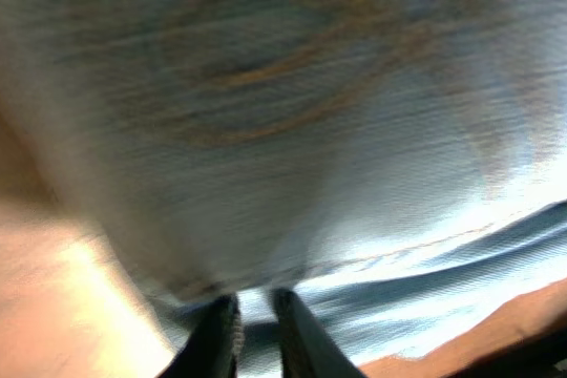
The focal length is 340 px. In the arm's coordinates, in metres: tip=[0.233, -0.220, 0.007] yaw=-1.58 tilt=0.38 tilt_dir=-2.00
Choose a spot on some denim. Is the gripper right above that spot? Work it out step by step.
Denim: at (352, 174)
Spot straight below the gripper: (237, 268)
Error right in the picture ≈ 0.035 m
Error up in the picture ≈ 0.029 m
Picture right, in the arm's axes = (cos(yaw), sin(yaw)) = (cos(-1.58), sin(-1.58)) = (-0.009, -1.000)
Picture up, in the arm's axes = (-sin(yaw), cos(yaw)) = (1.000, -0.009)
Move = error right × picture right + error up × picture up = 0.035 × (-0.009, -1.000) + 0.029 × (1.000, -0.009) = (0.029, -0.035) m
Target = tip + move = (0.233, -0.220) + (0.029, -0.035) = (0.262, -0.255) m
Length of the move = √(0.029² + (-0.035)²) = 0.045 m
Lined up (within 0.02 m)? 0.045 ≥ 0.02, so no
